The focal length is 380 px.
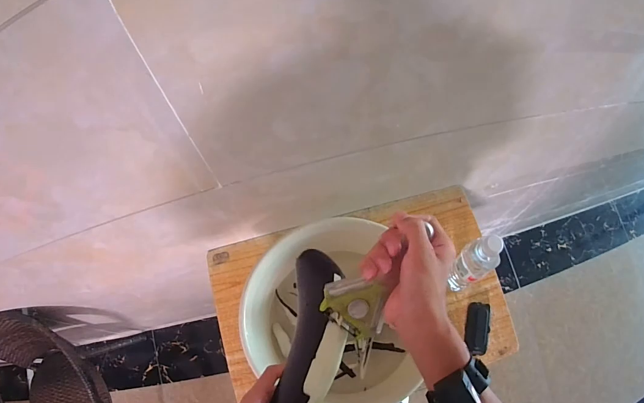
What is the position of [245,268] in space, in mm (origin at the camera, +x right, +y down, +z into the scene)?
(-166, 143, 795)

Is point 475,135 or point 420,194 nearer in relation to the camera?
point 475,135

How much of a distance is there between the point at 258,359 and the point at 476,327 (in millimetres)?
436

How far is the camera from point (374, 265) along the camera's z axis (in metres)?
0.394

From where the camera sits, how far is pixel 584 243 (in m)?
1.605

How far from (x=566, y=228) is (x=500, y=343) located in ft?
4.285

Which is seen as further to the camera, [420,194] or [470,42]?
[420,194]

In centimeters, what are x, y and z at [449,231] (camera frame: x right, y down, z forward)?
(29.1, 6.4, 82.2)

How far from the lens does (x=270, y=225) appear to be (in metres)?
0.786

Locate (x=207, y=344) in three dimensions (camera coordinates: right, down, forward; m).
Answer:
(-0.482, 0.594, 1.453)

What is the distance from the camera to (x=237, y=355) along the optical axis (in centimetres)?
71.7

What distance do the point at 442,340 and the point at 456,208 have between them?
1.745 feet

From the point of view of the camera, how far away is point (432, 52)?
42.8 cm

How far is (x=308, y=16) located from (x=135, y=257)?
0.660m

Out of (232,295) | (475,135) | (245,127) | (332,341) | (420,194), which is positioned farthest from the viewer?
(420,194)

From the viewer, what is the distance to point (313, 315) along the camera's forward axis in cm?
41.0

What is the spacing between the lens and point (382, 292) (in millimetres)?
407

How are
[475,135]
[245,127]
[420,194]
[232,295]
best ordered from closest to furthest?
[245,127]
[475,135]
[232,295]
[420,194]

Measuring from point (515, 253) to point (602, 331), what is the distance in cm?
64.0

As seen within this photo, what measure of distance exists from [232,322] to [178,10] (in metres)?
0.626

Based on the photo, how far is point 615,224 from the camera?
1.656 meters

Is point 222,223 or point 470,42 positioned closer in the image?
point 470,42

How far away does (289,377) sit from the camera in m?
0.386
